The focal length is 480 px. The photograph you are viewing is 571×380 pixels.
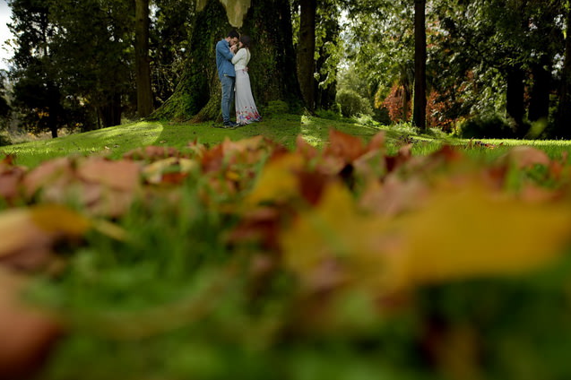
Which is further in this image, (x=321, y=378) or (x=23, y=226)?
(x=23, y=226)

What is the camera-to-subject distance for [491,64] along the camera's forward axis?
21.9 meters

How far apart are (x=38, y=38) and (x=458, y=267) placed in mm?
29177

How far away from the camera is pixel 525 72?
22.7m

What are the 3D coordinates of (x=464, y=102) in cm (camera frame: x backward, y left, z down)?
(-2547, -916, -440)

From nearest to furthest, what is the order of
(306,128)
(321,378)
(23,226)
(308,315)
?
(321,378) → (308,315) → (23,226) → (306,128)

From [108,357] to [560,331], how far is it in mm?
411

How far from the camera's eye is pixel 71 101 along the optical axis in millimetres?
23488

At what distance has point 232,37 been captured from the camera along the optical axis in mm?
8872

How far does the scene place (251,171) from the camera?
55.0 inches

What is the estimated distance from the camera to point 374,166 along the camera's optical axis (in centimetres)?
139

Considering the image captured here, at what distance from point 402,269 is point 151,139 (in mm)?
7576

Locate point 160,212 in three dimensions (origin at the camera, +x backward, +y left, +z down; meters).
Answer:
(-0.91, 0.24, 0.05)

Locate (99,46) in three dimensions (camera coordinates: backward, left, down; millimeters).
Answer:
(-20065, 7682, -5864)

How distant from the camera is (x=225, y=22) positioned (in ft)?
29.5

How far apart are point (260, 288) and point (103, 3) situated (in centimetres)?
2139

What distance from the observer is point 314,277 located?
51 centimetres

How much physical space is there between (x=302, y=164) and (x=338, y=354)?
2.75ft

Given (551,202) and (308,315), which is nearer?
(308,315)

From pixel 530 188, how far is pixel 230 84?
26.4ft

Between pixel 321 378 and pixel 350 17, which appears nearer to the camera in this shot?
pixel 321 378

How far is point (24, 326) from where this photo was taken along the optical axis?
15.3 inches

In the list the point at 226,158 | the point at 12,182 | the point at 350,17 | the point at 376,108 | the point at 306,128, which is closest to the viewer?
the point at 12,182
